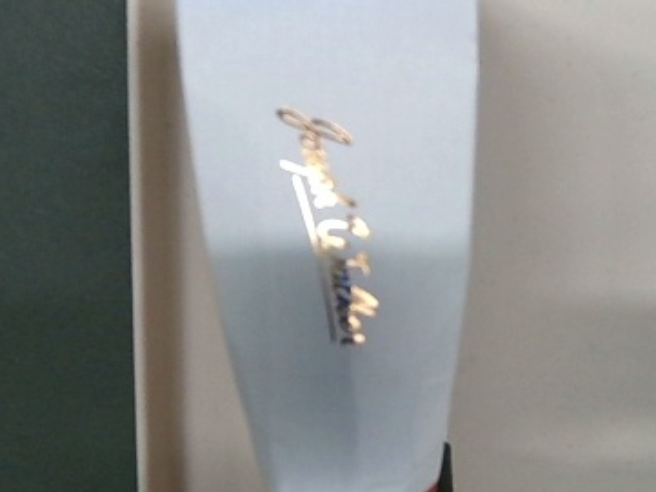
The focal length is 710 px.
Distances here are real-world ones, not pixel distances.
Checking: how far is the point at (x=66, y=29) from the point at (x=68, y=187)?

Straight line: 4.2 centimetres.

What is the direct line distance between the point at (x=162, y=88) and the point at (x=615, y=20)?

Close to 12.5 centimetres.

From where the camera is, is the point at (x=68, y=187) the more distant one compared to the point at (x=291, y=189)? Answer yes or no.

yes

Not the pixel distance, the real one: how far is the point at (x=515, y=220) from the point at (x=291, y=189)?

About 12.6 centimetres.

